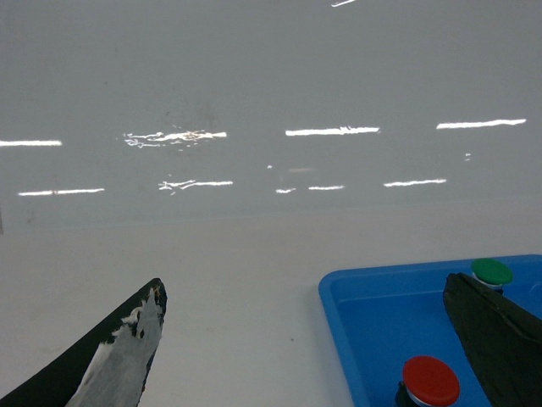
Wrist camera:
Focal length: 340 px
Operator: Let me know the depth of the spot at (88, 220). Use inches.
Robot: 23.2 in
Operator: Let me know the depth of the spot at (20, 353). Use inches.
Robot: 14.2 in
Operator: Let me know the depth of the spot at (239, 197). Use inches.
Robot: 24.3 in
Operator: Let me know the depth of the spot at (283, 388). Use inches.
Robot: 12.7 in
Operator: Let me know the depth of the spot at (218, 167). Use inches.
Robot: 23.8 in
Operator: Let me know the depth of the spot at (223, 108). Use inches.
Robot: 23.1 in
